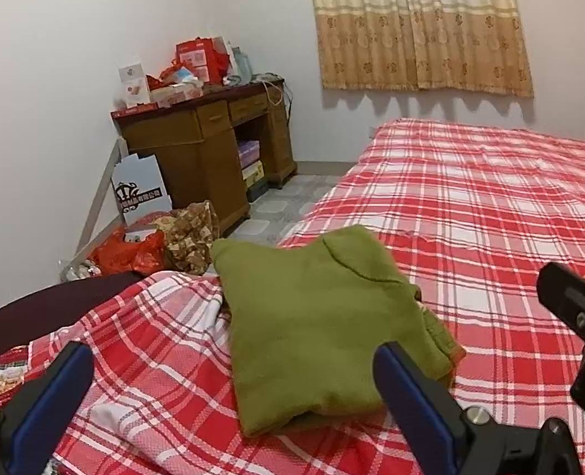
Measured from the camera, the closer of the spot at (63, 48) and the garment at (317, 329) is the garment at (317, 329).
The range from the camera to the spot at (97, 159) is 4.9 ft.
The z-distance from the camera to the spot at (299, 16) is 6.6 ft.
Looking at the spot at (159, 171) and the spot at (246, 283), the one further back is the spot at (159, 171).
